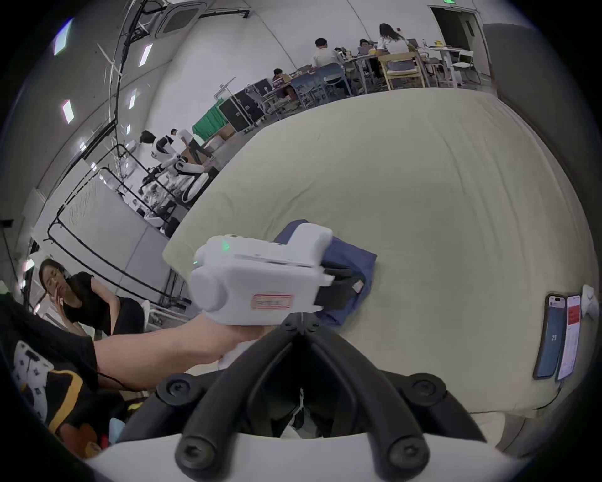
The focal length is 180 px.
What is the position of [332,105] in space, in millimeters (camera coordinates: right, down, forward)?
(224, -969, 1027)

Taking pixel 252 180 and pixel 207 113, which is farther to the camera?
pixel 207 113

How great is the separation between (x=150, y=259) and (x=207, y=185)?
1376 millimetres

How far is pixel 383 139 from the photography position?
1.683 ft

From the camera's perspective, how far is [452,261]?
0.238 meters

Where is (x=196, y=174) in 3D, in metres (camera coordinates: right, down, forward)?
(-1.648, -1.061, 2.391)

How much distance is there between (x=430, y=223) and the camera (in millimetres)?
295

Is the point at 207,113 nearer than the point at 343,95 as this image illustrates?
No

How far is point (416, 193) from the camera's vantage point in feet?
1.138

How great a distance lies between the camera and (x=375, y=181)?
427mm

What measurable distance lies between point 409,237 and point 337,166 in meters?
0.343

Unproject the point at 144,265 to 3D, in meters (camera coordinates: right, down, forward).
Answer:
(-1.711, 0.258, 1.452)

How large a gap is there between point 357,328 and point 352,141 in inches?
24.36

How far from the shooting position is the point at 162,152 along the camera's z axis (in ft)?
5.847

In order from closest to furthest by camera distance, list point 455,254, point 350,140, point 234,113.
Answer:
point 455,254 → point 350,140 → point 234,113

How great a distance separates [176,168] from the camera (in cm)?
205.2

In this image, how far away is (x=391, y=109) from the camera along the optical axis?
0.629 m

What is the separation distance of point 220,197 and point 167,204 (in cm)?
410.6

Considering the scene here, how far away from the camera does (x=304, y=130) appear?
90.3 cm

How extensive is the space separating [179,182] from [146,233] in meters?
1.785

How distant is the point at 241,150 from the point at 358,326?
1538 millimetres

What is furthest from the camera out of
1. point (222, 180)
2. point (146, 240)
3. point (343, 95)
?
point (343, 95)
